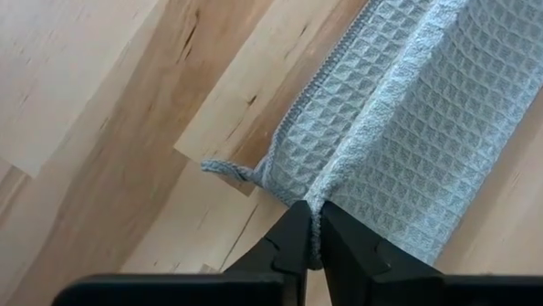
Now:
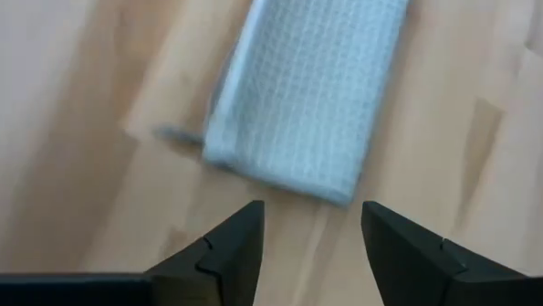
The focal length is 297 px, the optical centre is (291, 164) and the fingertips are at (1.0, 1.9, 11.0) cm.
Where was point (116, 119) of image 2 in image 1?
[170, 138]
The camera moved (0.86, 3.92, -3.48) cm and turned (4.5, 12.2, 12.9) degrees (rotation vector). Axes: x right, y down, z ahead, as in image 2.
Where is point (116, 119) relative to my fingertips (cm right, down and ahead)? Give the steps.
Match in image 1: (170, 138)
Lens distortion: small
With the camera's turn undone = (170, 138) rotated by (-4.5, -12.2, -12.9) degrees = (88, 198)
Parallax in y = 198 - 119 = 79 px
Pixels from centre = 198 - 164 = 34 px
Depth = (focal length * move down - pixels from centre * move ahead) / parallax = (297 * 3.92 - 34 * (-3.48)) / 79 = (1164.24 - (-118.32)) / 79 = 1282.56 / 79 = 16.2 cm
Right of the camera ~ -9.7 cm
Down from the camera ~ -2.5 cm
From the fingertips = (right, down, depth) - fingertips = (-9.7, -2.5, 16.2) - (1.0, 1.9, 11.0) = (-10.7, -4.4, 5.2) cm
Between the fingers? no
